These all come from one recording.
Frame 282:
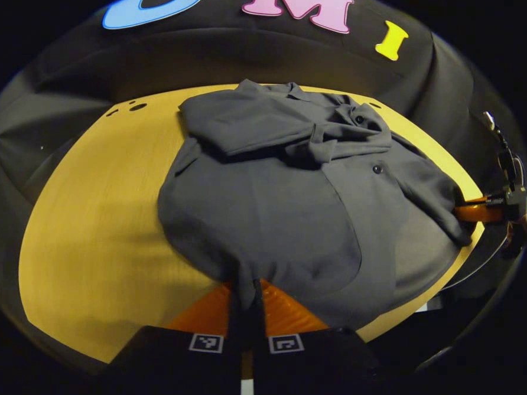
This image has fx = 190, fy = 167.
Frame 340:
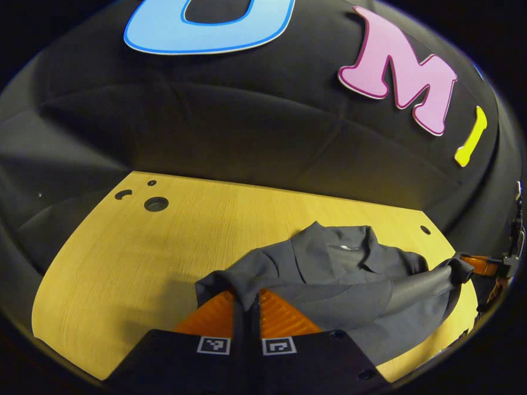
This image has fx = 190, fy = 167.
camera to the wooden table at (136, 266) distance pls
~8.7 in
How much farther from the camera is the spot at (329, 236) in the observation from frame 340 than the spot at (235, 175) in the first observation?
5.7 in
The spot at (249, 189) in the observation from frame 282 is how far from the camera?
~7.9 in
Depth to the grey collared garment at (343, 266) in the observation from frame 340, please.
~12.0 in
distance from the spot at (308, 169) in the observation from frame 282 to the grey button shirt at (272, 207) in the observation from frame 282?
~3.2 in
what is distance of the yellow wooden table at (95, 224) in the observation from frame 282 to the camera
~6.0 in
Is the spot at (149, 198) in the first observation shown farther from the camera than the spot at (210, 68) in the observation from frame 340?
nope
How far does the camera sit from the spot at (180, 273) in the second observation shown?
~9.3 in
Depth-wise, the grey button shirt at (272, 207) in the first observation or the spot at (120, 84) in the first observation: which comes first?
the grey button shirt at (272, 207) in the first observation
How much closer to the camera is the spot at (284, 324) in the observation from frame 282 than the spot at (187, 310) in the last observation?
4.4 in
